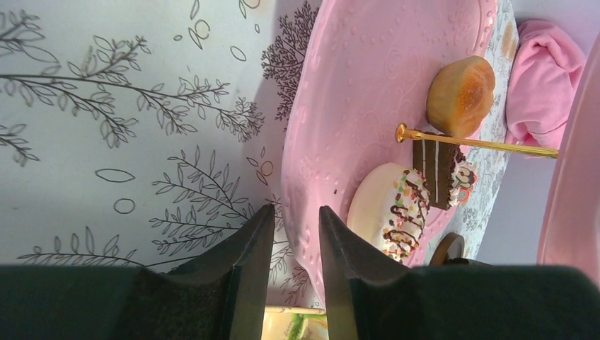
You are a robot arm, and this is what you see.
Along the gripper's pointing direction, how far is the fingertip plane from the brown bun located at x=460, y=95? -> 9.7 centimeters
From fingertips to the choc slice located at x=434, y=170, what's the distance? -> 13.0 centimeters
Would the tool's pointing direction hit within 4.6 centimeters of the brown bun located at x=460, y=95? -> no
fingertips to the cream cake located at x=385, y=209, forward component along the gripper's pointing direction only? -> 1.6 centimeters
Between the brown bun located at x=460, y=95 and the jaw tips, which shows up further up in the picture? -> the brown bun located at x=460, y=95
